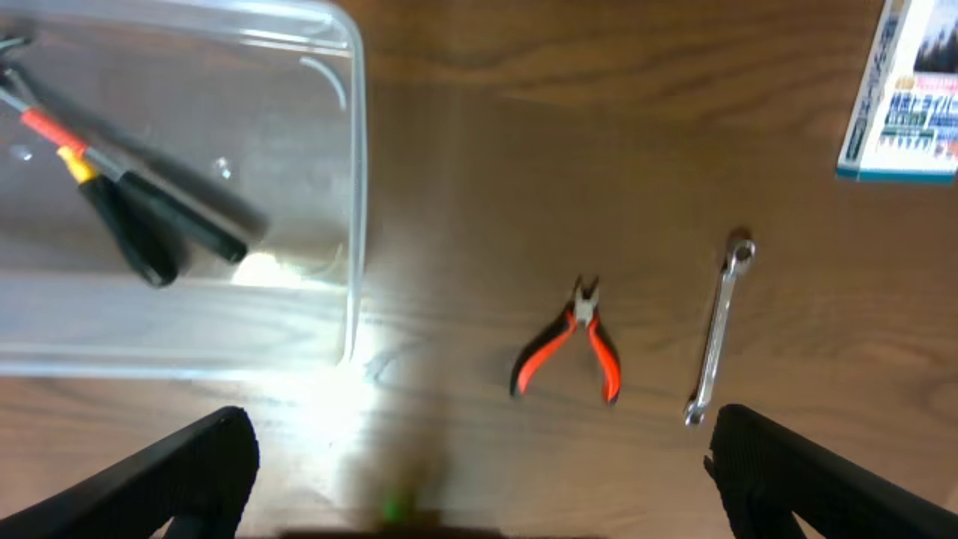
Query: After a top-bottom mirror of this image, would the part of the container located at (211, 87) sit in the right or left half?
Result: Left.
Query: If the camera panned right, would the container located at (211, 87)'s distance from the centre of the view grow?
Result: Yes.
